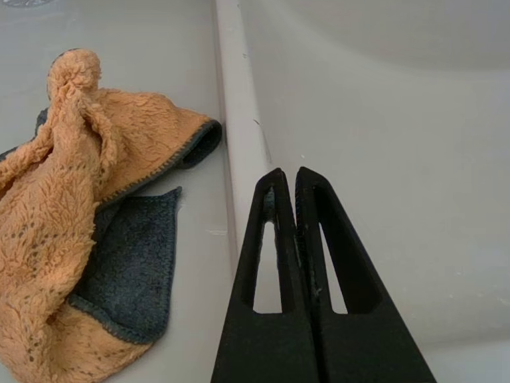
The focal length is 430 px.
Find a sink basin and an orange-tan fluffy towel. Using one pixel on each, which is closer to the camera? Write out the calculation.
Sink basin: at (404, 62), depth ≈ 37.9 cm
Orange-tan fluffy towel: at (68, 282), depth ≈ 17.8 cm
Comparison: 17.8 < 37.9
Answer: orange-tan fluffy towel
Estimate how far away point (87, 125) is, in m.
0.201
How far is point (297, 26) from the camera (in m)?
0.361
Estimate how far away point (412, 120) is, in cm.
33.7
